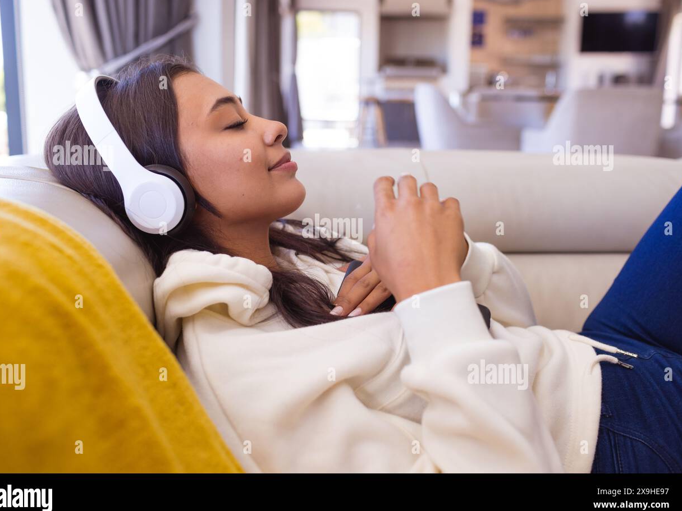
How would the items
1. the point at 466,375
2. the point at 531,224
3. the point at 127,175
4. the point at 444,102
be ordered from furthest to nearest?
the point at 444,102 > the point at 531,224 > the point at 127,175 > the point at 466,375

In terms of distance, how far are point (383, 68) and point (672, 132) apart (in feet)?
17.6

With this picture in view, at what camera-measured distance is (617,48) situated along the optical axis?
30.2 ft

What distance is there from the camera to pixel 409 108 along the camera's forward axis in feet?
23.4

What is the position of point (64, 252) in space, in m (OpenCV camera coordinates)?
(-0.25, 0.00, 0.53)

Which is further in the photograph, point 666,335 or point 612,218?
point 612,218

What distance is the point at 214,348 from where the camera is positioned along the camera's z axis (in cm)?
71

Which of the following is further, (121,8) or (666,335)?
(121,8)

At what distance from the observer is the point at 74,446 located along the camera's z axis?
19.2 inches

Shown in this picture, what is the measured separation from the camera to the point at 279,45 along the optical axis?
672 centimetres

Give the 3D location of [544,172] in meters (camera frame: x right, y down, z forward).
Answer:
(0.52, -0.21, 1.54)

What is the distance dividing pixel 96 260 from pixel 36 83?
9.49ft

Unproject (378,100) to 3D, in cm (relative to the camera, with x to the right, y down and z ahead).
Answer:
(44, -180, 698)

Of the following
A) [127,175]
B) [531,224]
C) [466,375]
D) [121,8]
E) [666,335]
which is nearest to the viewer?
[466,375]

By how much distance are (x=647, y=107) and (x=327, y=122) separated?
605cm

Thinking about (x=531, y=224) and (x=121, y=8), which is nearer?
(x=531, y=224)

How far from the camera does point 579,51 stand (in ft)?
30.1

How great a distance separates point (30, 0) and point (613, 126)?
10.2ft

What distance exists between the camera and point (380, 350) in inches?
28.8

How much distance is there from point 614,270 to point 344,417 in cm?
112

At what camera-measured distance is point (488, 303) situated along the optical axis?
1.01 m

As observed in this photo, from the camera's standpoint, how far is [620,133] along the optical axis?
344 centimetres

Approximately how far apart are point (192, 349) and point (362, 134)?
25.6ft
